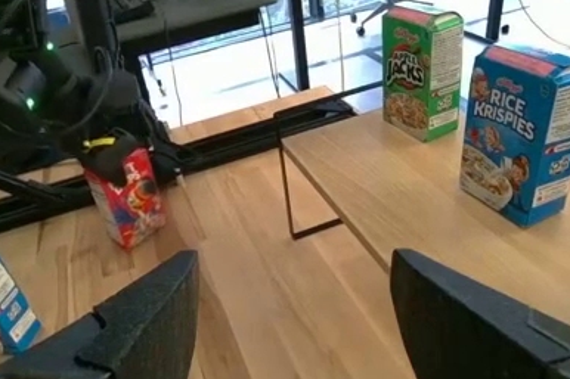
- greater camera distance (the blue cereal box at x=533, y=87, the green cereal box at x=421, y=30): green cereal box
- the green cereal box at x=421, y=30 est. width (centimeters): 8
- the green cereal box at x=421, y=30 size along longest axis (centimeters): 13
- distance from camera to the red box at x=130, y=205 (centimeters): 63
